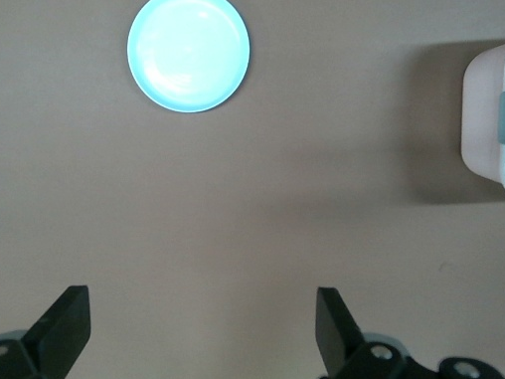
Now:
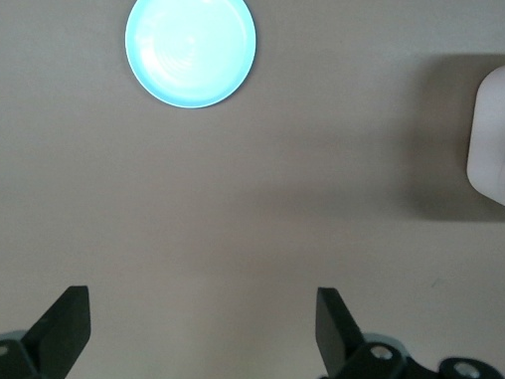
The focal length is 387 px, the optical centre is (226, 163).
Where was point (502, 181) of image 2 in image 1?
[493, 157]
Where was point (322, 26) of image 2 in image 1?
[311, 27]
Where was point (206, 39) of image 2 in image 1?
[203, 47]
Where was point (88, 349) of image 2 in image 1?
[110, 353]
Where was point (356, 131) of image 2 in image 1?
[351, 123]
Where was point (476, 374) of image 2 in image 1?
on the gripper
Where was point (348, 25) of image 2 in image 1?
[335, 24]
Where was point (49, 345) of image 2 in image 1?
on the gripper
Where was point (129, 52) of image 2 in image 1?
[132, 64]
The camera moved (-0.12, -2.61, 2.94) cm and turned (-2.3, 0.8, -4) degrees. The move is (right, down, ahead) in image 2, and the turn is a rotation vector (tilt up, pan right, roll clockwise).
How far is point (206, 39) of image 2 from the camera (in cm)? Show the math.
In image 1: (203, 47)
Lens distortion: small
Without the rotation = (203, 47) rotated by (2.3, -0.8, 4) degrees = (206, 28)
Parallax in y = 28 - 39 = -11 px
Pixels from centre = 28 - 163 = -135 px
Depth = (focal length * move down - pixels from centre * move ahead) / parallax = (387 * (-2.61) - (-135) * 2.94) / (-11) = (-1010.07 - (-396.9)) / (-11) = -613.17 / (-11) = 55.7 cm
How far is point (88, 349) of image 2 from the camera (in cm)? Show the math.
In image 1: (110, 353)
Lens distortion: small
Without the rotation = (110, 353) rotated by (2.3, -0.8, 4) degrees = (94, 326)
Parallax in y = 326 - 349 = -23 px
Pixels from centre = 326 - 163 = 163 px
Depth = (focal length * move down - pixels from centre * move ahead) / parallax = (387 * (-2.61) - 163 * 2.94) / (-23) = (-1010.07 - 479.22) / (-23) = -1489.29 / (-23) = 64.8 cm
